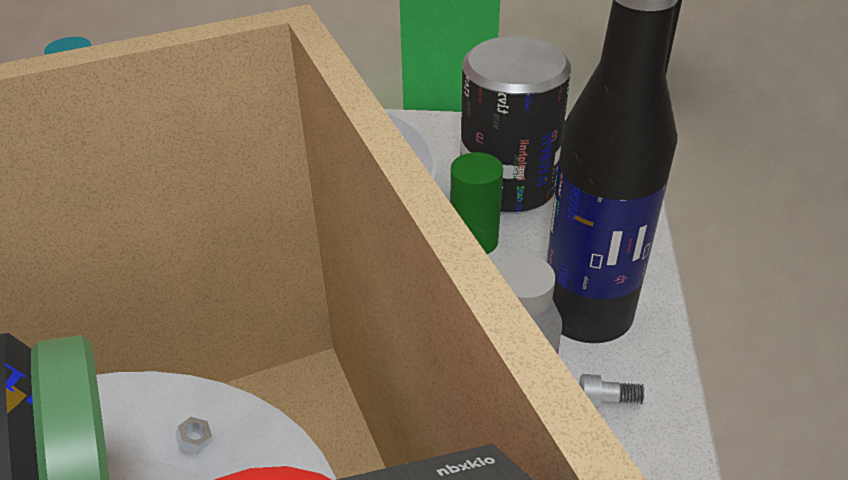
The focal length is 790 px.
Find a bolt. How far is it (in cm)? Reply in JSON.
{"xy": [610, 390], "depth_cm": 44.8}
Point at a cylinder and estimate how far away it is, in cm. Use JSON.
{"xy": [478, 195], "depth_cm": 51.6}
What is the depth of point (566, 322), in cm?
48.9
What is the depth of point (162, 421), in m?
0.34
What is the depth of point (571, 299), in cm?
47.4
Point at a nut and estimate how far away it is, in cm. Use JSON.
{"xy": [193, 427], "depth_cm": 33.9}
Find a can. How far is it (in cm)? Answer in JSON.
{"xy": [516, 114], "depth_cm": 52.3}
